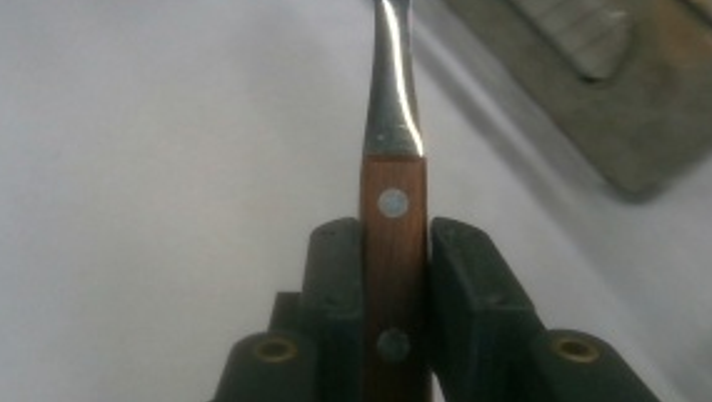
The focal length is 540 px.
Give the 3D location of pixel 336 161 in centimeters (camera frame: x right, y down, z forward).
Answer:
(-0.7, -1.4, 20.0)

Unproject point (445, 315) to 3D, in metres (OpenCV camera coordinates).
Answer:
(0.014, 0.018, 0.084)

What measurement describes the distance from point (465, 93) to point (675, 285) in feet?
0.324

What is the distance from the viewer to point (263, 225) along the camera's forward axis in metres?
0.191

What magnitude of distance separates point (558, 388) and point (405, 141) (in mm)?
48

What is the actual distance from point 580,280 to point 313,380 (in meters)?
0.143

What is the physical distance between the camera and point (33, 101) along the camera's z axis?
0.696ft

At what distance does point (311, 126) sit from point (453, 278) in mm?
133

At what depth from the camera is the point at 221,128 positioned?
0.206 metres

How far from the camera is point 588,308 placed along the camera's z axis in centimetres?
17.8

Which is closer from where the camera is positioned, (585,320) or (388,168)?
(388,168)

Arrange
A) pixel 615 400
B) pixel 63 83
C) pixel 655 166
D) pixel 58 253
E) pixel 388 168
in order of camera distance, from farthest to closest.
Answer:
1. pixel 63 83
2. pixel 58 253
3. pixel 655 166
4. pixel 388 168
5. pixel 615 400

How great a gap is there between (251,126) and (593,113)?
119 millimetres

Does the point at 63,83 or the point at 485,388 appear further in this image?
the point at 63,83

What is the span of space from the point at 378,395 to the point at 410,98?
2.05 inches

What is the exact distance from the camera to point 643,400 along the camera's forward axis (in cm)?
6.0

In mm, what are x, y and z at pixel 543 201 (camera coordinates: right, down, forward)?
(66, 0, 192)

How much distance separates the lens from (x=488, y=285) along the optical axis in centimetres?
7.8

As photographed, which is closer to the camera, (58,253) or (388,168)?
(388,168)

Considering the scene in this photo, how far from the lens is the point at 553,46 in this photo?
0.578 ft

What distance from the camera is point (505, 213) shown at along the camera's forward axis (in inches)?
7.51

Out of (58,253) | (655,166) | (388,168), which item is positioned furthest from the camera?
(58,253)

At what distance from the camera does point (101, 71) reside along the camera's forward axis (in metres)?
0.217
